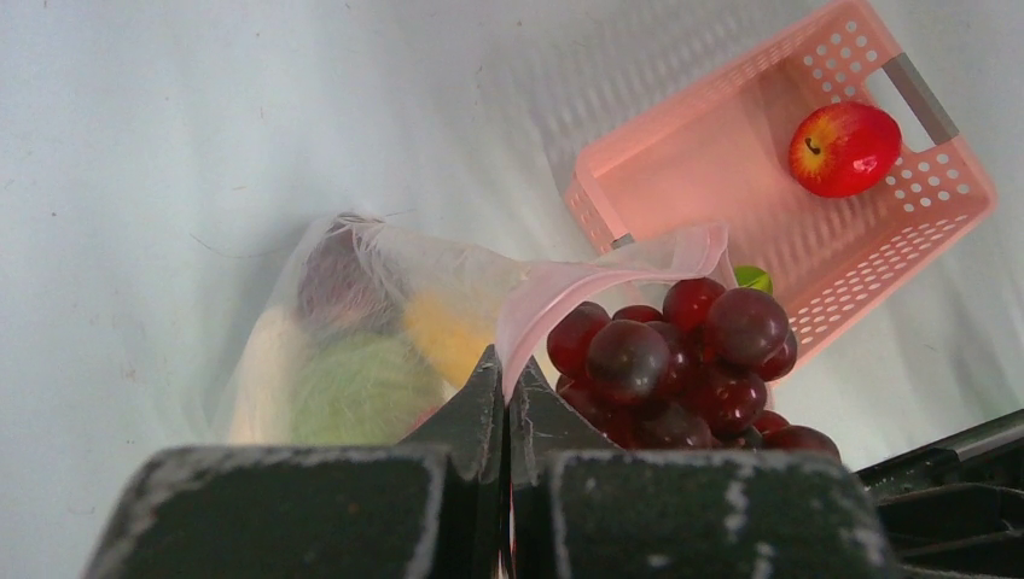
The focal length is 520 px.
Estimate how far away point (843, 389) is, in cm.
45.7
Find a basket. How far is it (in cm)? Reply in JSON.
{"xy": [684, 168], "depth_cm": 45.7}
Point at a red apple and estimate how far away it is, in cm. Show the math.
Pixel: (848, 139)
Edges: (811, 115), (877, 181)
Span in pixels = √((877 − 811)² + (181 − 115)²) = 93 px
Actual span ≈ 7.6 cm
Distance = focal length × actual span ÷ span in pixels = 520 × 7.6 ÷ 93 = 42.5 cm
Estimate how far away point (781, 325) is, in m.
0.13
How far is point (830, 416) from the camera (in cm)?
45.1
